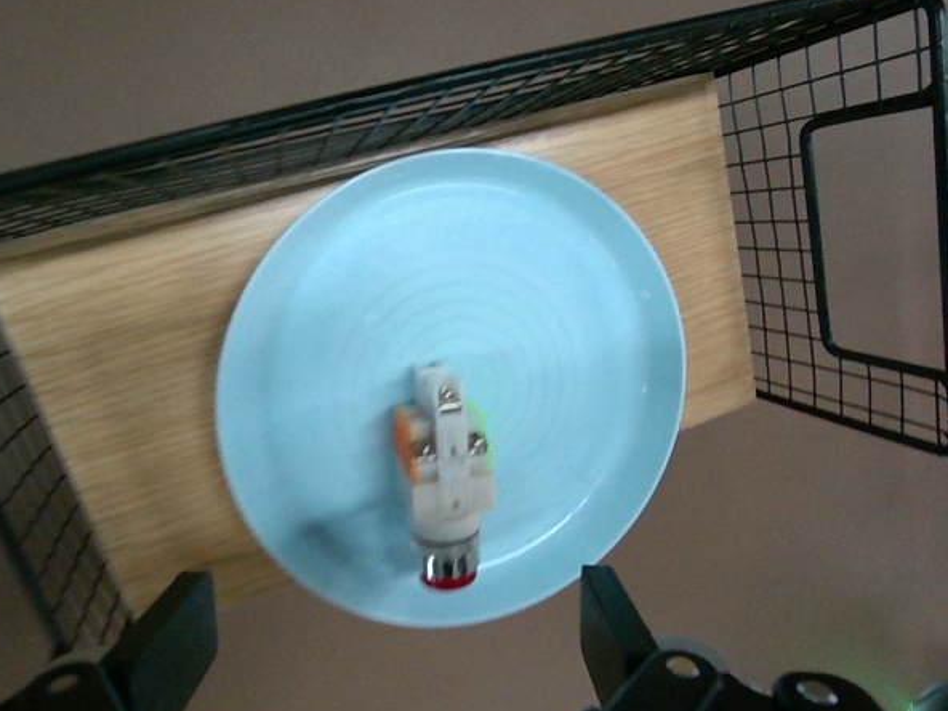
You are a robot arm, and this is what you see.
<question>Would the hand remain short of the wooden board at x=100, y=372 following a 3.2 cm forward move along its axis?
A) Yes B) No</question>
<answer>A</answer>
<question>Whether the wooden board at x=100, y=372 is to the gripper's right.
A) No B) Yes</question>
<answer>A</answer>
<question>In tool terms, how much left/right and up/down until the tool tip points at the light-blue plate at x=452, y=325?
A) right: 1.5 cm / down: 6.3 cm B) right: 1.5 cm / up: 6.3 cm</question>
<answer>B</answer>
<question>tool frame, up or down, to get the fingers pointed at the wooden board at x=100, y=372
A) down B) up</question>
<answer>B</answer>
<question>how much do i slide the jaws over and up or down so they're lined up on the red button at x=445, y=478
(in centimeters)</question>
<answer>right: 1.2 cm / up: 1.1 cm</answer>
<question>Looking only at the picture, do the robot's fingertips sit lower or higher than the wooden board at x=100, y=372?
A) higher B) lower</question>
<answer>B</answer>
